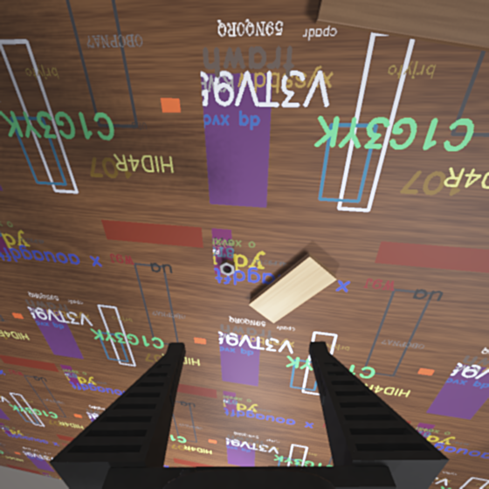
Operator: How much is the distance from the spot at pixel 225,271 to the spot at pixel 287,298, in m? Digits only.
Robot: 0.064
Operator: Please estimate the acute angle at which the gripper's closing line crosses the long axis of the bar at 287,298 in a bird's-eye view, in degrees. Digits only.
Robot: 50
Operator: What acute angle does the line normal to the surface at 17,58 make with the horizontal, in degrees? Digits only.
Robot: 90
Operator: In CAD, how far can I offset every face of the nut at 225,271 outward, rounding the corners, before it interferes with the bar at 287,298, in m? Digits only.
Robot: 0.035
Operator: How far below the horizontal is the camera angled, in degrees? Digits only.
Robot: 58
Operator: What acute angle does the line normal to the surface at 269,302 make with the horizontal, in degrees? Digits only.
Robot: 90
